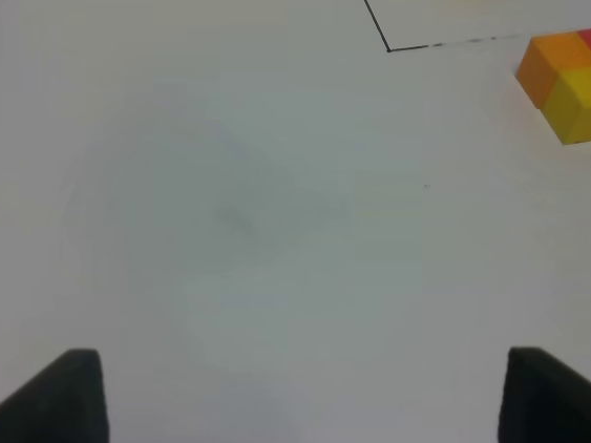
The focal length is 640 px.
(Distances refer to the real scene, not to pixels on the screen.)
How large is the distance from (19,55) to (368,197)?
31.1cm

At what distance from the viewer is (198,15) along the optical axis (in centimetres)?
55.1

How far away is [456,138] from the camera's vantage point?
0.472 meters

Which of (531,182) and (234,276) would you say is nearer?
(234,276)

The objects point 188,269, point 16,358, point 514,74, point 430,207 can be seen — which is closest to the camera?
point 16,358

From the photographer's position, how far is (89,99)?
0.491 m

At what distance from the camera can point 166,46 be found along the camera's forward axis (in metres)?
0.527

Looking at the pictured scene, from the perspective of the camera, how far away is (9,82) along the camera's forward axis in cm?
50.1

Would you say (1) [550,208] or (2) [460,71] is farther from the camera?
(2) [460,71]

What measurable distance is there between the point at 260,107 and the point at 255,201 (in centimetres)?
9.0

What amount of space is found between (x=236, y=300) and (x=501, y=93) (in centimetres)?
26.7

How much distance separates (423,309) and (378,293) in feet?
0.094

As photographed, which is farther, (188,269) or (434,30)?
(434,30)

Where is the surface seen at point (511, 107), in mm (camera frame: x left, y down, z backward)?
(-165, -87, -490)

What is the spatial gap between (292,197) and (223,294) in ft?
0.284

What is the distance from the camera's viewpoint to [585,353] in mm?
377

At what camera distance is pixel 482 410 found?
1.172 feet

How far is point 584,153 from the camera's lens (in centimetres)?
46.5

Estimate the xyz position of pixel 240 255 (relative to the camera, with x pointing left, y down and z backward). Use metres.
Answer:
(0.035, 0.022, -0.412)

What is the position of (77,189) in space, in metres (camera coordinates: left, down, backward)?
(0.151, -0.022, -0.442)

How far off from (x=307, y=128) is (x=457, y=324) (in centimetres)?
18.2

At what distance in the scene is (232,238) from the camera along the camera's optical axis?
1.376ft

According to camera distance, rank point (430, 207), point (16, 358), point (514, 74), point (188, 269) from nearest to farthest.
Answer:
point (16, 358), point (188, 269), point (430, 207), point (514, 74)
